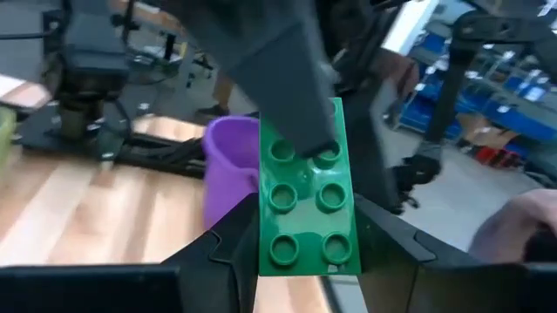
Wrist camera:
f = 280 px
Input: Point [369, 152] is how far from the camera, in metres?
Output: 0.144 metres
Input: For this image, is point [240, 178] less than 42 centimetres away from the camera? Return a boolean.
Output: True
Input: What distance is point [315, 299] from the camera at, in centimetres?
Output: 36.6 centimetres
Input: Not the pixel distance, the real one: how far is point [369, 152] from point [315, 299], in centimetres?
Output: 29.2 centimetres
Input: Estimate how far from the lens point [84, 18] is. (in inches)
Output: 13.3 inches
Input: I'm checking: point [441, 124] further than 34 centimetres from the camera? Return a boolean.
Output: True
